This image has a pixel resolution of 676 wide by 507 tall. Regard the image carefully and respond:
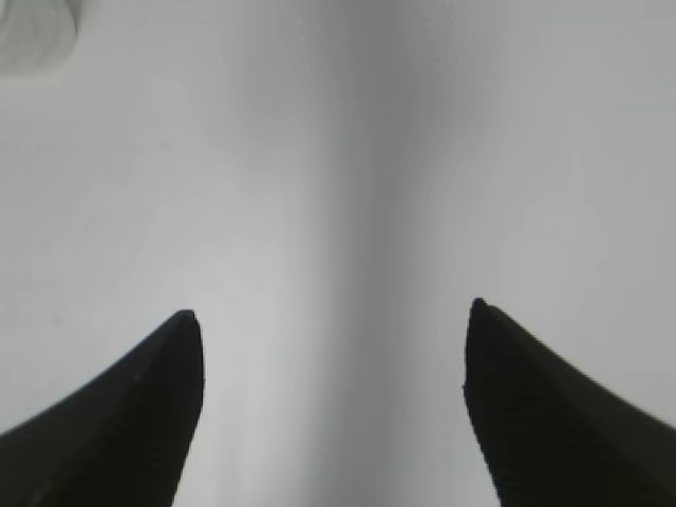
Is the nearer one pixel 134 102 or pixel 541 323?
pixel 134 102

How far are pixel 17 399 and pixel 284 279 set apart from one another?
0.164m

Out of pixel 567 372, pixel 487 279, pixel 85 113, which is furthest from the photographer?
pixel 487 279

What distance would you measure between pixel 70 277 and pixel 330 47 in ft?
0.623

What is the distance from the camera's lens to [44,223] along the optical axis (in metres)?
0.280

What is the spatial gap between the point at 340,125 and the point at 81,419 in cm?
23.4

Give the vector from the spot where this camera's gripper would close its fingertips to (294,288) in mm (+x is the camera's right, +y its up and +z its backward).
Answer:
(-26, -6, -180)

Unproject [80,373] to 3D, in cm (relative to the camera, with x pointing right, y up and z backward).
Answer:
(-14.7, -7.9, -29.6)

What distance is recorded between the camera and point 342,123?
28.9 centimetres

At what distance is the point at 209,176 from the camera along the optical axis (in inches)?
11.26

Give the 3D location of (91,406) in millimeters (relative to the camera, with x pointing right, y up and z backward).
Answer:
(-38, -26, -79)

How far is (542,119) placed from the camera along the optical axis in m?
0.301

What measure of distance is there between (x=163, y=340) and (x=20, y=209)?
226mm

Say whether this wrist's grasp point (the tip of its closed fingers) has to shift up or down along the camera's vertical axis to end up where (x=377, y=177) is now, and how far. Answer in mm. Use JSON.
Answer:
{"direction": "up", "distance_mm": 58}

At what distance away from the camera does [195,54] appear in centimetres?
27.6

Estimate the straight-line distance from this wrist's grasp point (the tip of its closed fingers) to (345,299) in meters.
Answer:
0.185

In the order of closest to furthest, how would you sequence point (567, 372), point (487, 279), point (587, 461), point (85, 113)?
point (587, 461)
point (567, 372)
point (85, 113)
point (487, 279)

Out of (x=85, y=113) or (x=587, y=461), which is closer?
(x=587, y=461)

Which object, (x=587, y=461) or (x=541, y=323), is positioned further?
(x=541, y=323)

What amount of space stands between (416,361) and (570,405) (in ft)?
0.799

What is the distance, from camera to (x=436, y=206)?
302mm

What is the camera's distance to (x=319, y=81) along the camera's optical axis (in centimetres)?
28.4

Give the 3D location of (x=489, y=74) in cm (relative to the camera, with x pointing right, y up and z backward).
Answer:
(8.4, 9.0, -29.4)

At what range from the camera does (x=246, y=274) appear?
29.7 centimetres

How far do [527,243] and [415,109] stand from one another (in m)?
0.105

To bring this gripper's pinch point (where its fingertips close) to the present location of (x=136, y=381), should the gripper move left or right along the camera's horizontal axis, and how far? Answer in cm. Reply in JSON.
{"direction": "left", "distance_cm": 3.3}

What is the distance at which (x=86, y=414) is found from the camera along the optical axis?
0.077 meters
